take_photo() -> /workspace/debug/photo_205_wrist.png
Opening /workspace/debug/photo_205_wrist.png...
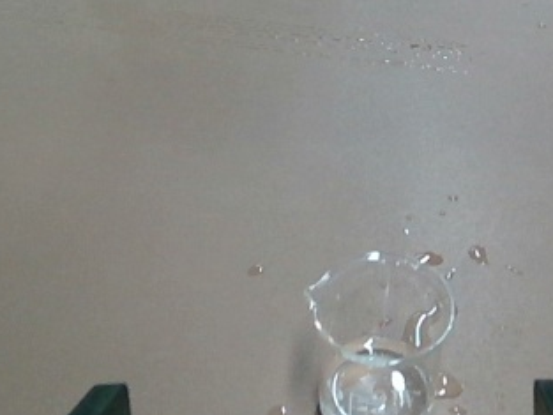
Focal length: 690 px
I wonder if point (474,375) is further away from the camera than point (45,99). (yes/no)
no
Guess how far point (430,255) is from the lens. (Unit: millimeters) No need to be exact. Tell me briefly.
Roughly 339 millimetres from the viewpoint.
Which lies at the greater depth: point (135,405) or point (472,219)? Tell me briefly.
The more distant is point (472,219).
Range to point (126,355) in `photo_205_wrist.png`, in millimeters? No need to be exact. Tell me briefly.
Close to 308 millimetres.
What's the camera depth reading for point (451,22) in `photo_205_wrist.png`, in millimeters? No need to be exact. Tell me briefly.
The depth is 523 millimetres.
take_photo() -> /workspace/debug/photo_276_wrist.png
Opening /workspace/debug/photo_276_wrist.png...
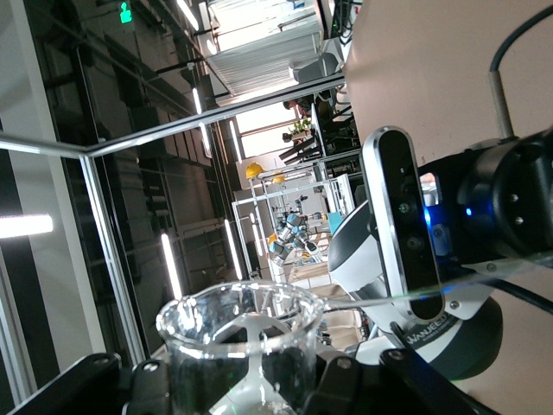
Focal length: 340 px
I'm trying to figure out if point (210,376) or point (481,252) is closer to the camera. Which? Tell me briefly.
point (210,376)
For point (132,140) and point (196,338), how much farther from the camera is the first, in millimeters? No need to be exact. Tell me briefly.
My estimate is 1273 millimetres.
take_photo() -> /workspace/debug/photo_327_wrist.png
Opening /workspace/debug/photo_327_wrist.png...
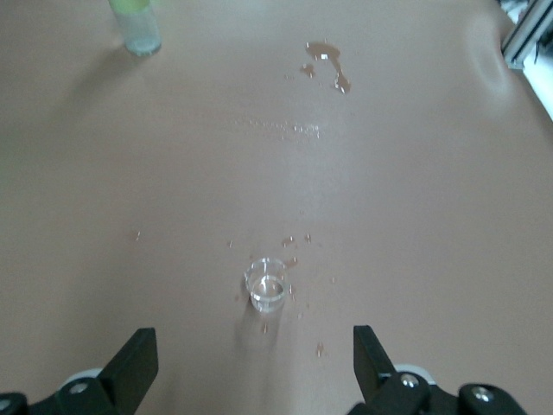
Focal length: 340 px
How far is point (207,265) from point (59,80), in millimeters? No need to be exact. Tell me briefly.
They're about 500 millimetres apart.
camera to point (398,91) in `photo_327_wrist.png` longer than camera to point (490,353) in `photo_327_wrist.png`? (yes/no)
yes
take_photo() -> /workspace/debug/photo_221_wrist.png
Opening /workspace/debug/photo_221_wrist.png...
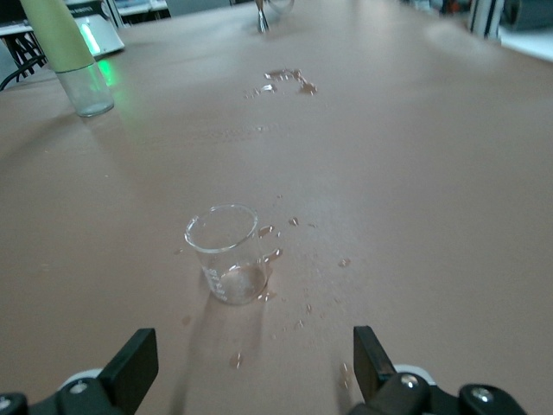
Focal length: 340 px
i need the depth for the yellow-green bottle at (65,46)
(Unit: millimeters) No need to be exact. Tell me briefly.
Approximately 563 millimetres.
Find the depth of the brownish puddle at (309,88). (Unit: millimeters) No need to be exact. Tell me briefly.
Its depth is about 585 millimetres.
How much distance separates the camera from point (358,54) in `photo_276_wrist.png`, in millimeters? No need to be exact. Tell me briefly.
Roughly 1040 millimetres from the viewpoint.
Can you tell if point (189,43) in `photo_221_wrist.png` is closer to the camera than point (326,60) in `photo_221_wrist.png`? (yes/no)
no
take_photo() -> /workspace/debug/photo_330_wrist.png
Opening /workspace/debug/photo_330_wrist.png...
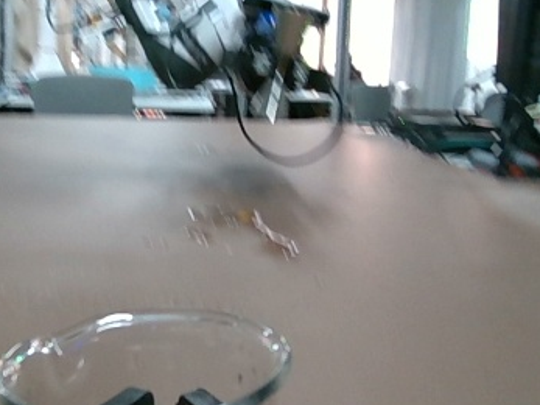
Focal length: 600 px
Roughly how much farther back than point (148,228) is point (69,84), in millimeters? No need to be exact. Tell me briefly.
About 2004 millimetres further away.
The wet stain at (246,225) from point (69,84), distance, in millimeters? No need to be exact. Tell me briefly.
Roughly 2217 millimetres in a straight line.
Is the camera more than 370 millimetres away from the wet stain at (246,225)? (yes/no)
yes
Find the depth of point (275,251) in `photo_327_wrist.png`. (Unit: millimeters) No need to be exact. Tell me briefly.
Its depth is about 460 millimetres.
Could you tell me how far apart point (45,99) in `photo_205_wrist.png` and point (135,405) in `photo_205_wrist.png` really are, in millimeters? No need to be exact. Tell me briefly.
Estimated: 244 millimetres.
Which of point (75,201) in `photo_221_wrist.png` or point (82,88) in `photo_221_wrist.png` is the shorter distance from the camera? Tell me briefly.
Point (75,201) in `photo_221_wrist.png` is closer.
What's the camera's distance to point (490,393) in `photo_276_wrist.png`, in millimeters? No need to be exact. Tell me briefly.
Somewhere near 646 millimetres.
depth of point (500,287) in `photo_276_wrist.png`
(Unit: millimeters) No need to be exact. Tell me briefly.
Close to 199 millimetres.
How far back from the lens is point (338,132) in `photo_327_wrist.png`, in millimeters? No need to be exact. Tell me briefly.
582 millimetres.
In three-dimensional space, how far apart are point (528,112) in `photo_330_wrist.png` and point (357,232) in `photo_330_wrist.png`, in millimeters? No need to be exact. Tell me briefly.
They're about 813 millimetres apart.
